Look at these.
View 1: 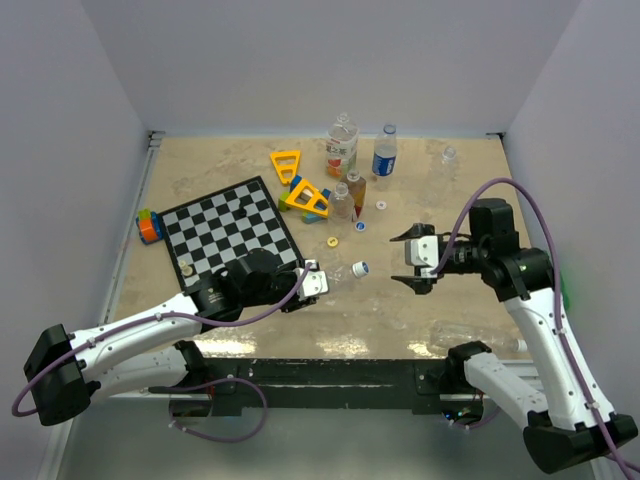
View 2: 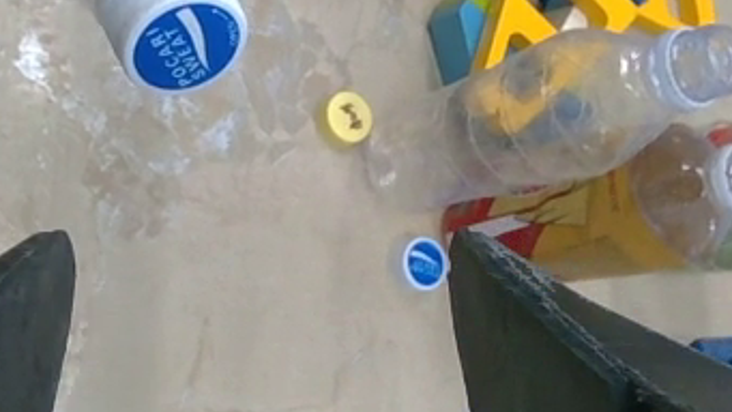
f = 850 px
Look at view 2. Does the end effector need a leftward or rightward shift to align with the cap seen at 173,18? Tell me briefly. Left!
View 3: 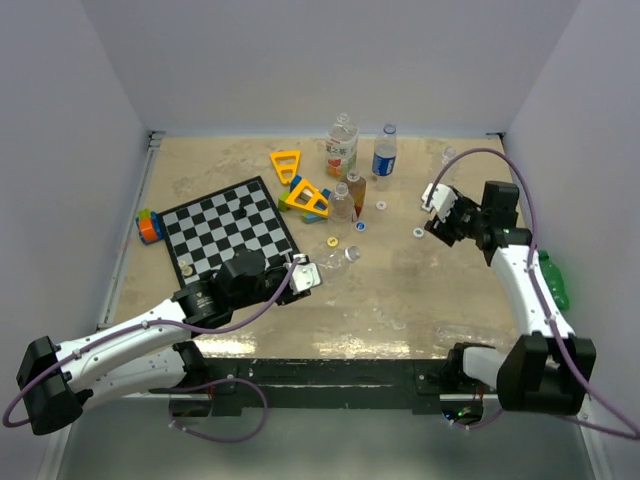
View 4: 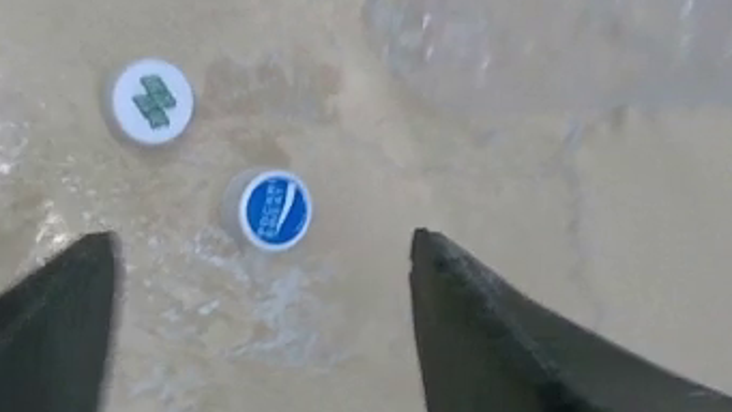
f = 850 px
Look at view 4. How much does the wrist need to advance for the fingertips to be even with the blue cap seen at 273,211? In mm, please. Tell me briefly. Around 95 mm to go.
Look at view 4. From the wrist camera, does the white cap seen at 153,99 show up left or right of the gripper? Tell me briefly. The answer is left.
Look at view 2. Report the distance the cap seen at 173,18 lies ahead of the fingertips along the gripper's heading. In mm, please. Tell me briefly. Around 56 mm forward.
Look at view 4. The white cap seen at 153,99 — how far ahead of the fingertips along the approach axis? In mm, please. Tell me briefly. Around 115 mm forward.
